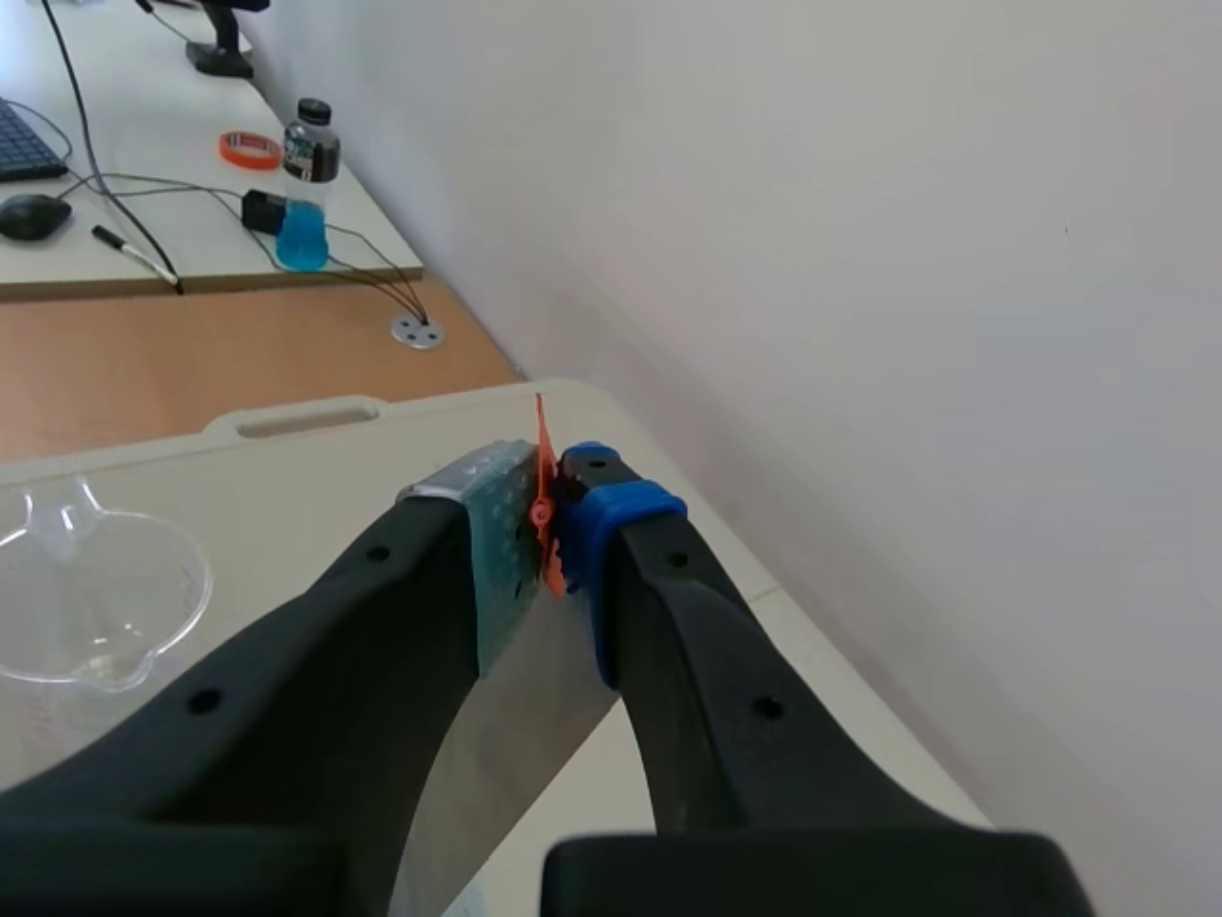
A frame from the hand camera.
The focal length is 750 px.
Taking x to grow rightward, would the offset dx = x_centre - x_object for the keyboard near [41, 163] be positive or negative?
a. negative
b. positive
b

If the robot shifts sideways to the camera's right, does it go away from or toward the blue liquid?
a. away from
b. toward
a

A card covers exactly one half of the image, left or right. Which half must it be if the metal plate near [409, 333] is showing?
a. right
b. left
a

